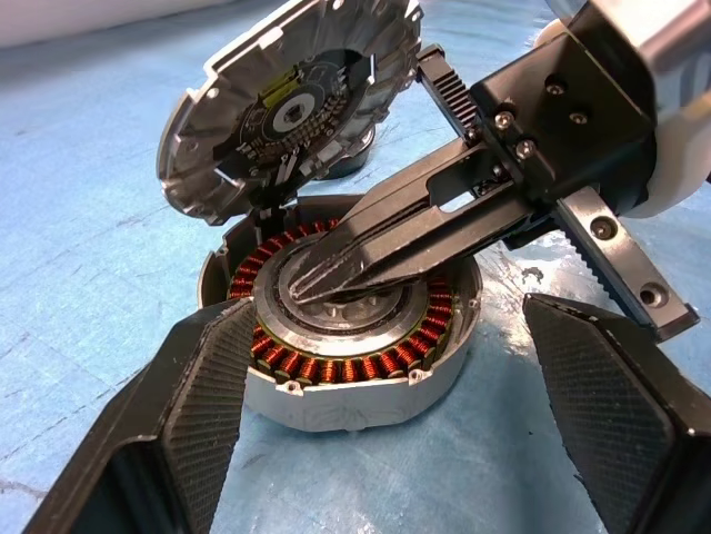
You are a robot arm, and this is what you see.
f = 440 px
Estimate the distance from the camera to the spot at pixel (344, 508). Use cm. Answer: About 11.4 centimetres.
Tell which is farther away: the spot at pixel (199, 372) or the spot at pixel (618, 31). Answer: The spot at pixel (618, 31).
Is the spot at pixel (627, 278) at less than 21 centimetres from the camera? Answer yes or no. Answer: Yes.
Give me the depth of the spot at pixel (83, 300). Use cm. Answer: About 15.9 centimetres.
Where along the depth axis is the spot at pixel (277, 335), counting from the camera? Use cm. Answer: About 11.6 centimetres.
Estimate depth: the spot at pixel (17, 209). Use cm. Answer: About 20.0 centimetres.
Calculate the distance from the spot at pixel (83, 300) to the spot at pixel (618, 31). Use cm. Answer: About 18.1 centimetres.
